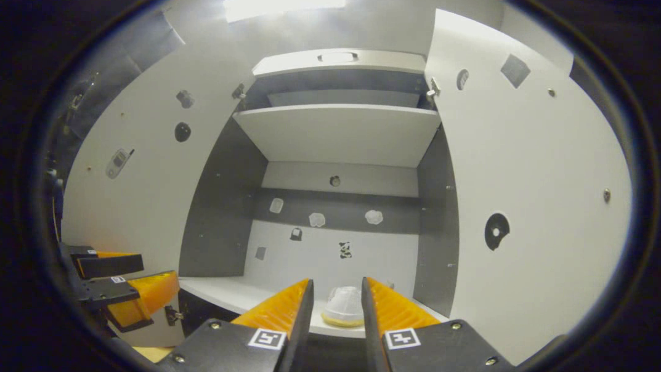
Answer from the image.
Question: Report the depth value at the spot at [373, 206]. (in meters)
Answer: It's about 0.56 m away.

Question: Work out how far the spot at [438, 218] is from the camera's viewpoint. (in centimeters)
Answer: About 36 cm.

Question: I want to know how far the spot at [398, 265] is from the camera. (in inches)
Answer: Roughly 19 in from the viewpoint.

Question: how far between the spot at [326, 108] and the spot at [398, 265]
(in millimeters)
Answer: 488 mm or so.

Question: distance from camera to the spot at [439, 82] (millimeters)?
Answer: Roughly 319 mm.

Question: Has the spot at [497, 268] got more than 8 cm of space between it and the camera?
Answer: yes

